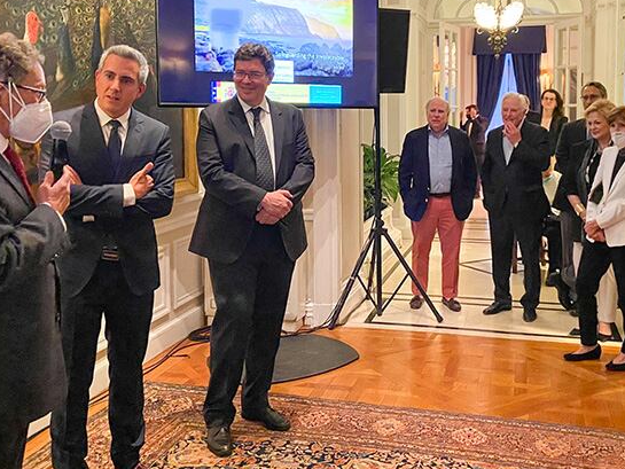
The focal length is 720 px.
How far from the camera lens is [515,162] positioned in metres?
4.87

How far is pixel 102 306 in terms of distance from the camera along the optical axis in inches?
98.5

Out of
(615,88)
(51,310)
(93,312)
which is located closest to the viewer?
(51,310)

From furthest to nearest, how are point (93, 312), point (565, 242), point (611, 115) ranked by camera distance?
point (565, 242)
point (611, 115)
point (93, 312)

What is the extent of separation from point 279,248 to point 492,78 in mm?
9171

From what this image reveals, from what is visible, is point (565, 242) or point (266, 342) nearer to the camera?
point (266, 342)

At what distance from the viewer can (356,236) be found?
5305 mm

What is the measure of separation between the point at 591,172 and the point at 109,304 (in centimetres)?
287

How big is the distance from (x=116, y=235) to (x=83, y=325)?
315mm

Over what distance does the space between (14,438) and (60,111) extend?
1.92m

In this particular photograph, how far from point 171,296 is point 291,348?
2.62 ft

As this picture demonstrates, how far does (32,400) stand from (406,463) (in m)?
1.53

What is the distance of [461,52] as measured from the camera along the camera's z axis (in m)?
11.2

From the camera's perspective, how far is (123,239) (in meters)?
2.47

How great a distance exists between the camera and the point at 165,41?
3817mm

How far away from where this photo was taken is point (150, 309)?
8.57 ft

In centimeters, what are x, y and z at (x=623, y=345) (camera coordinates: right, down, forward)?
(174, 62, 396)

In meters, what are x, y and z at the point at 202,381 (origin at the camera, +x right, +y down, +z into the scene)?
(-0.58, 0.78, 3.89)

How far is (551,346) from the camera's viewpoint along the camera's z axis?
14.4 feet

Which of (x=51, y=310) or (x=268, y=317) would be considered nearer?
(x=51, y=310)

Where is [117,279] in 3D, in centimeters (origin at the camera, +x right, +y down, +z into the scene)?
(-66, 15, 249)

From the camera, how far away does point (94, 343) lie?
2.52 meters
